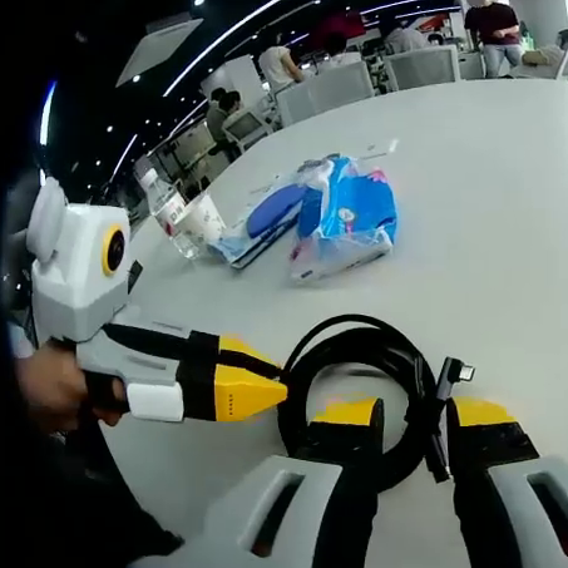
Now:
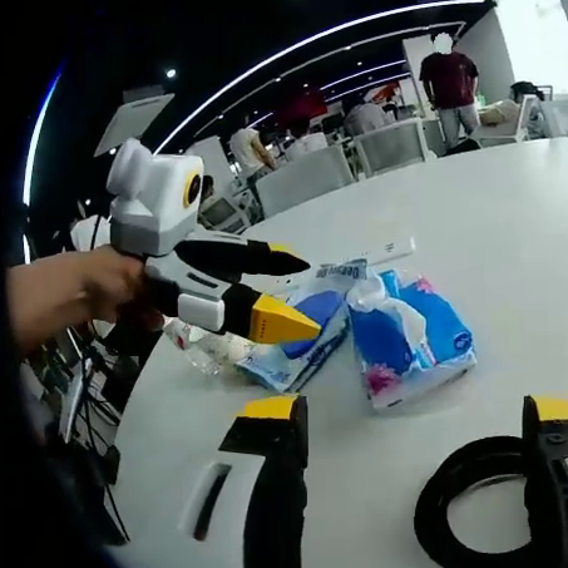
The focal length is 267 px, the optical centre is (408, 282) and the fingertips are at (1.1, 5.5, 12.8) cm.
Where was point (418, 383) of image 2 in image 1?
[326, 254]
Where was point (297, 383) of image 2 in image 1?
[248, 256]
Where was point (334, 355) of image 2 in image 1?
[285, 234]
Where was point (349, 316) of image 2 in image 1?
[304, 203]
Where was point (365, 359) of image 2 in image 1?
[299, 235]
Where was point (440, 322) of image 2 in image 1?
[374, 207]
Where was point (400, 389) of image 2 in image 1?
[312, 261]
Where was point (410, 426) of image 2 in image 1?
[310, 298]
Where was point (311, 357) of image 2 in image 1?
[264, 236]
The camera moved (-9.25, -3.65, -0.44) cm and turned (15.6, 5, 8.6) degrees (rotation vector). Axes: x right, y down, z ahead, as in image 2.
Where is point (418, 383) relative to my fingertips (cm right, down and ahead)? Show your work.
In image 1: (326, 254)
Lens distortion: small
Without the rotation = (326, 254) rotated by (-15.6, -5, -8.6) degrees = (300, 342)
Parallax in x = 300 - 418 = -118 px
Pixels from centre = 300 - 408 = -108 px
Depth = (focal length * move right - pixels from centre * move ahead) / parallax = (267 * (-9.25) - (-108) * (-0.44)) / (-118) = (-2469.75 - 47.52) / (-118) = -2517.27 / (-118) = 21.3 cm
Right of the camera ~ 0.8 cm
Down from the camera ~ 8.5 cm
From the fingertips = (right, down, depth) - fingertips = (0.8, 8.5, 21.3) - (1.1, 5.5, 12.8) = (-0.3, 3.0, 8.5) cm
Between the fingers? no
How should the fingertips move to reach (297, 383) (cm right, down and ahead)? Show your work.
In image 1: (248, 256)
Lens distortion: too large to triangulate
Estimated depth ~ 25.9 cm
Right of the camera ~ -12.1 cm
Down from the camera ~ 11.0 cm
From the fingertips = (right, down, depth) - fingertips = (-12.1, 11.0, 25.9) - (1.1, 5.5, 12.8) = (-13.2, 5.5, 13.1) cm
Between the fingers? no
